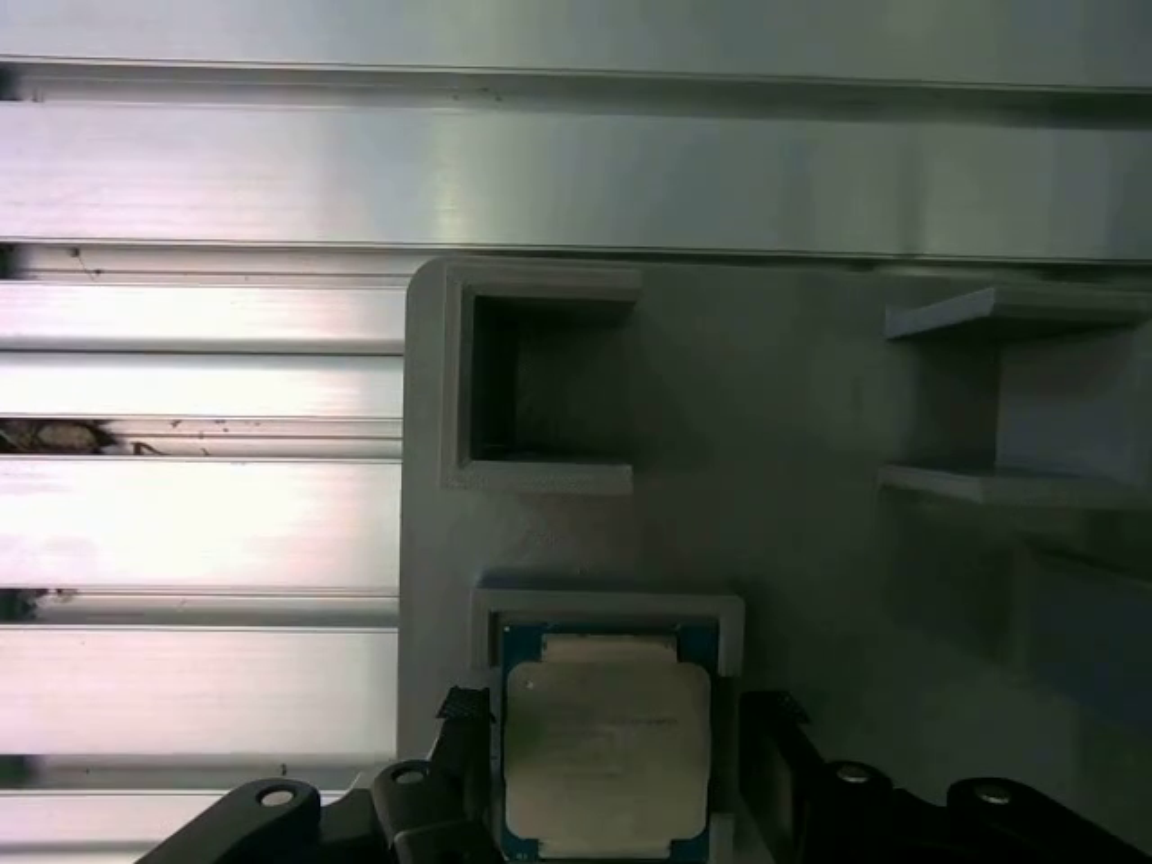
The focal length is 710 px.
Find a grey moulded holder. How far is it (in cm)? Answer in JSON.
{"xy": [533, 332], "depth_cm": 15.8}
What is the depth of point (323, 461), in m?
0.165
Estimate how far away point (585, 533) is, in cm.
16.1
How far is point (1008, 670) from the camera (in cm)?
16.5
